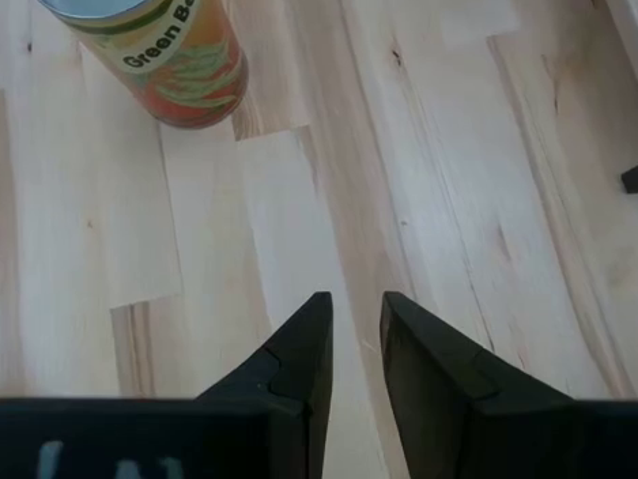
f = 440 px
- For alignment with the orange patterned can at <158, 34>, how should the TCP move across and up or down in its own frame? I need it in centimetres. Positive means right and up.
= [-8, 7]
